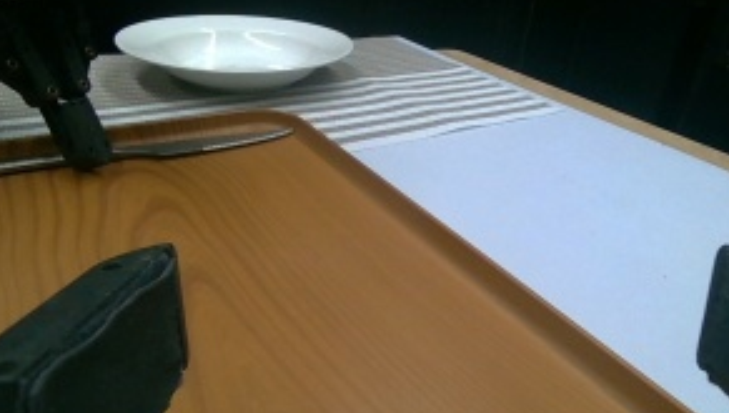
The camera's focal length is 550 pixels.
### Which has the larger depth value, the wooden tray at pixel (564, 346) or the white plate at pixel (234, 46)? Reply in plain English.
Looking at the wooden tray at pixel (564, 346) and the white plate at pixel (234, 46), the one further back is the white plate.

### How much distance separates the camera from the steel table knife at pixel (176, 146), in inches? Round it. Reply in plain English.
In this image, the depth of the steel table knife at pixel (176, 146) is roughly 15 inches.

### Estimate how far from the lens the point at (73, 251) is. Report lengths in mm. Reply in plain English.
The point at (73, 251) is at a depth of 270 millimetres.

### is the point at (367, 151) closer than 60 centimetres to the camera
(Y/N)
Y

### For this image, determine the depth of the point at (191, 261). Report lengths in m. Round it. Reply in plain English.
In this image, the depth of the point at (191, 261) is roughly 0.27 metres.

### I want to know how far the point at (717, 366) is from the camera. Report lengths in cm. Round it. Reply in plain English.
The point at (717, 366) has a depth from the camera of 8 centimetres.

